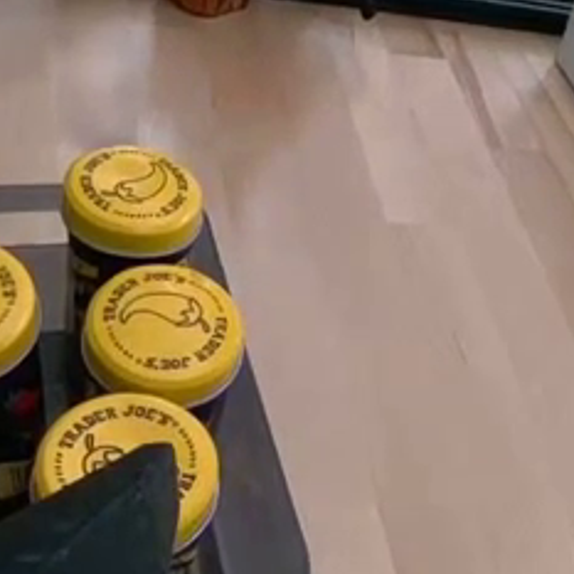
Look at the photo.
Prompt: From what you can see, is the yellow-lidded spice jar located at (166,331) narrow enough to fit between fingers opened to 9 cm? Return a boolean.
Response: true

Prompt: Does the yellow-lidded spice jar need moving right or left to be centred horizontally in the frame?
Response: right

